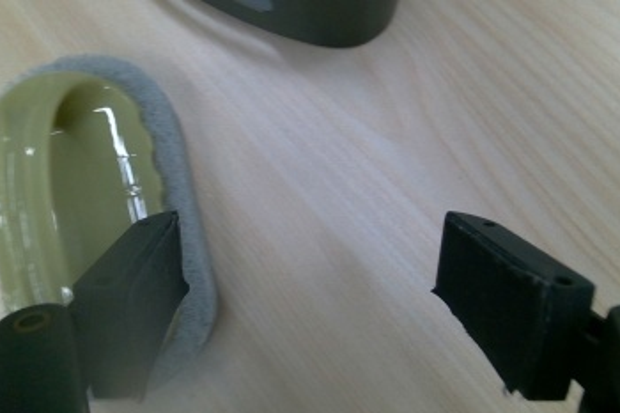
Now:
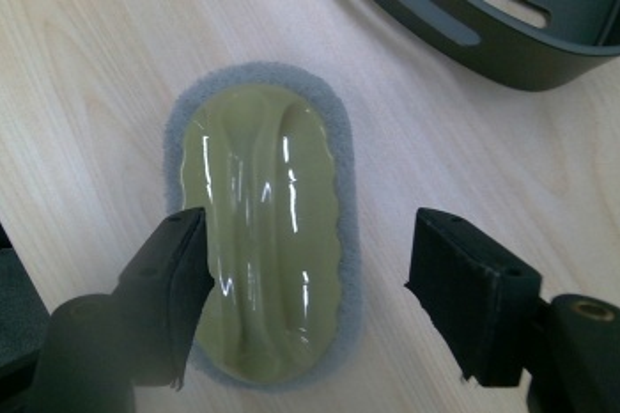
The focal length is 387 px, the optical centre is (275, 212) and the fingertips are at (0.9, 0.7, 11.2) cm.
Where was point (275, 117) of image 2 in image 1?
[53, 96]
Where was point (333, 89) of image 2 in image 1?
[145, 71]
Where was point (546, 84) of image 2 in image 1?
[360, 37]
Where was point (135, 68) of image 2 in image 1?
out of view
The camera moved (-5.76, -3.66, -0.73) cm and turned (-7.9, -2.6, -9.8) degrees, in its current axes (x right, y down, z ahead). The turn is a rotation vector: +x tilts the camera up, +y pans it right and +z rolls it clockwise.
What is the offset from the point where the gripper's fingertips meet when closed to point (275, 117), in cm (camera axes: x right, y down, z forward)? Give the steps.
Match in image 1: (53, 96)
Lens distortion: small
With the camera's turn undone = (53, 96) rotated by (7.9, 2.6, 9.8) degrees = (92, 2)
Shift in x = 92 - 275 = -183 px
Pixels from centre = 92 - 275 = -183 px
Depth = (focal length × move right - pixels from centre × move ahead) / shift = (387 × (-5.76) - (-183) × (-0.73)) / (-183) = (-2229.12 - 133.59) / (-183) = -2362.71 / (-183) = 12.9 cm
Right of the camera = (x - centre x) × depth / focal length = (275 - 275) × 12.9 / 387 = 0.0 cm
Down from the camera = (y - centre y) × depth / focal length = (117 - 212) × 12.9 / 387 = -3.2 cm
Offset = (right, down, depth) - fingertips = (0.0, -3.2, 12.9) - (0.9, 0.7, 11.2) = (-0.9, -3.9, 1.7) cm
Would the fingertips close on that exact spot? no
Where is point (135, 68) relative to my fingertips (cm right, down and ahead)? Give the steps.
Match in image 1: out of view, so can't triangulate
Estimated depth ≈ 18.2 cm
Right of the camera = (x - centre x) × depth / focal length = (135 - 275) × 18.2 / 387 = -6.6 cm
Down from the camera = (y - centre y) × depth / focal length = (68 - 212) × 18.2 / 387 = -6.8 cm
Offset = (right, down, depth) - fingertips = (-6.6, -6.8, 18.2) - (0.9, 0.7, 11.2) = (-7.5, -7.5, 7.0) cm
Would the fingertips close on that exact spot? no
